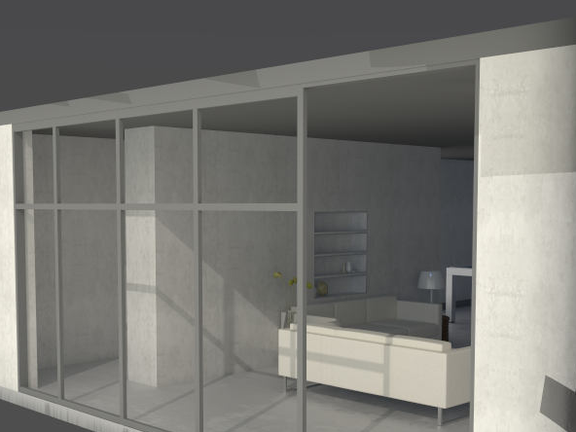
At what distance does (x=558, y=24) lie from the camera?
13.6 feet

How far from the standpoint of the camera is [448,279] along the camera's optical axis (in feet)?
42.0

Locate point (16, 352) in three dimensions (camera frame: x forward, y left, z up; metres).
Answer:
(8.00, 2.56, -1.28)

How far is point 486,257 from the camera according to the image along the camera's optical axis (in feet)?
14.5

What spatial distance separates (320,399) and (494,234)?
3.75 metres

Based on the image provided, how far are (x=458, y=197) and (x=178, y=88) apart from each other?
9249 millimetres

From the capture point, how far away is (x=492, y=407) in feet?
14.4

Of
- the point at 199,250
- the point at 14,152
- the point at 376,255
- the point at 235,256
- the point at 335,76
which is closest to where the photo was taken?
the point at 335,76

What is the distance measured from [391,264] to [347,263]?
0.71 meters

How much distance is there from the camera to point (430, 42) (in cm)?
467

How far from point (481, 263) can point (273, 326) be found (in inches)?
201

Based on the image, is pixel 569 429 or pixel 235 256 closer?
pixel 569 429

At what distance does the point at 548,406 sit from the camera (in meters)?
4.19

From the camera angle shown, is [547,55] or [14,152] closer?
[547,55]

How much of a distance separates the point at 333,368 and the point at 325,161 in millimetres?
3038

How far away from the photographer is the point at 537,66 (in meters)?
4.23

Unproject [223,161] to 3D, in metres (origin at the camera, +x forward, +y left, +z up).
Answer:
(8.80, 0.66, 0.56)

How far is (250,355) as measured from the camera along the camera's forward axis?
9090 millimetres

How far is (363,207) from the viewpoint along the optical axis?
1037 cm

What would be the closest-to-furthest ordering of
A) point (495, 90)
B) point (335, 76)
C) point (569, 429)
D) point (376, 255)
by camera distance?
point (569, 429), point (495, 90), point (335, 76), point (376, 255)

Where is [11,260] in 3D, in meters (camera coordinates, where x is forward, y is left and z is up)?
(8.03, 2.60, -0.41)

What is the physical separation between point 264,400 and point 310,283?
1.76m

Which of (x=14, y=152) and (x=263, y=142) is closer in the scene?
(x=14, y=152)
